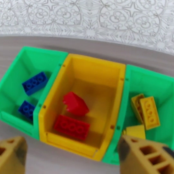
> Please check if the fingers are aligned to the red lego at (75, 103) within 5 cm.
No
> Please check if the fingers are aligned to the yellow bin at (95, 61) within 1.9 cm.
No
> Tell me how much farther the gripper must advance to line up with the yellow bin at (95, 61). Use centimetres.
Estimated 18.9 cm.
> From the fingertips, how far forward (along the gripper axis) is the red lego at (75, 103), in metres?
0.139 m more.
